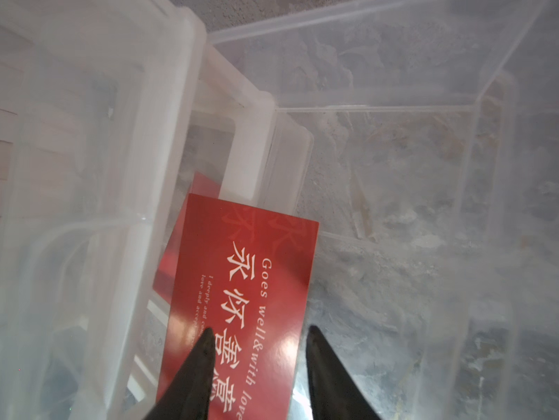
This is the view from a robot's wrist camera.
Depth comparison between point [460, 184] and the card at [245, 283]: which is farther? Point [460, 184].
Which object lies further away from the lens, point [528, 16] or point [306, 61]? Point [306, 61].
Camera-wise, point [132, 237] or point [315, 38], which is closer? Point [132, 237].
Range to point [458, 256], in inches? 6.4 in.
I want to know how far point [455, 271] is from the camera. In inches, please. 6.4 in.
